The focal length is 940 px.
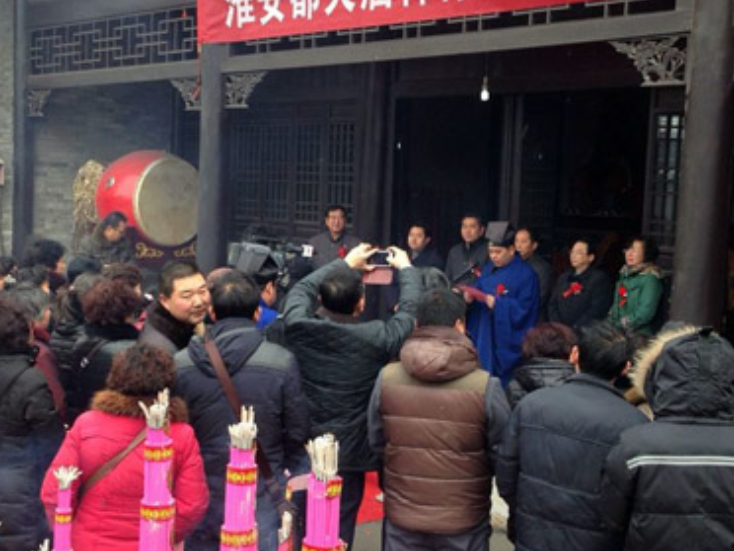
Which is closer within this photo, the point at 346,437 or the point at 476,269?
the point at 346,437

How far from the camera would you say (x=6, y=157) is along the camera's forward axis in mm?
11211

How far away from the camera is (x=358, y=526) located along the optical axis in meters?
6.15

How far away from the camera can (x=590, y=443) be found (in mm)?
3367

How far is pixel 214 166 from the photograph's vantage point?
344 inches

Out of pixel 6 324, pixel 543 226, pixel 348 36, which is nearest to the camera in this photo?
pixel 6 324

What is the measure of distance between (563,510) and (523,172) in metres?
5.91

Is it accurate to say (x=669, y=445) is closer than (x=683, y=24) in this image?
Yes

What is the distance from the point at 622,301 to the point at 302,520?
3.68 m

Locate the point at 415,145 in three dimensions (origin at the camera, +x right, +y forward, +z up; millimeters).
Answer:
(497, 9767, 1345)

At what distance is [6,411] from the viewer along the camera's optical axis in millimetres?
3799

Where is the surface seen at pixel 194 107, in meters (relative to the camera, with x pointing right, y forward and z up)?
(-1.63, 8.84, 1.58)

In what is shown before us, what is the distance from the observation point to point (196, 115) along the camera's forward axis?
39.1 feet

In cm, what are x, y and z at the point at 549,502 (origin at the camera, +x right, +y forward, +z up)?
(67, 346, -83)

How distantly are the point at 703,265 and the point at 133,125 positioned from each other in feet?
27.4

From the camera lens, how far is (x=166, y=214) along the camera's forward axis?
9.89 m

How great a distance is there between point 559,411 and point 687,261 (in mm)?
2531

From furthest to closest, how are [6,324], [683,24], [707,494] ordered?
[683,24], [6,324], [707,494]

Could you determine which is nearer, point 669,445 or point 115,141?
point 669,445

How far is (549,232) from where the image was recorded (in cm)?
947

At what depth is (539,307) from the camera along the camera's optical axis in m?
7.99

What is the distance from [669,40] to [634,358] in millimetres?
2738

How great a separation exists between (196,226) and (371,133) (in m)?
2.19
